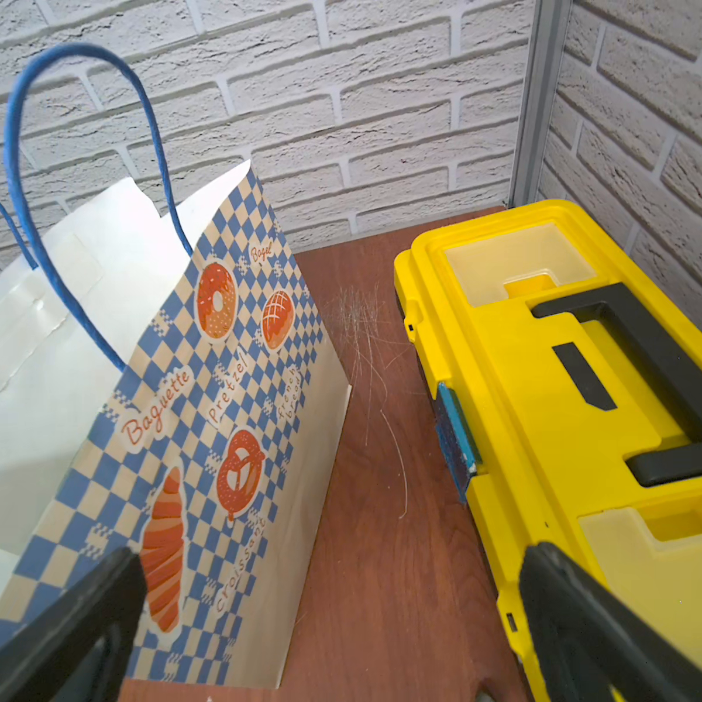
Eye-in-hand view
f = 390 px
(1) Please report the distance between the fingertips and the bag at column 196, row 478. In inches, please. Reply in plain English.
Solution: Something like 6.5 in.
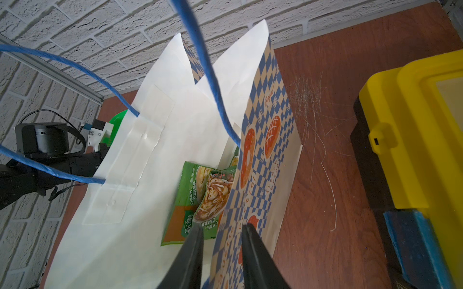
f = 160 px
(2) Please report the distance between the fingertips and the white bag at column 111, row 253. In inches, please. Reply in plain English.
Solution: Something like 7.6 in.
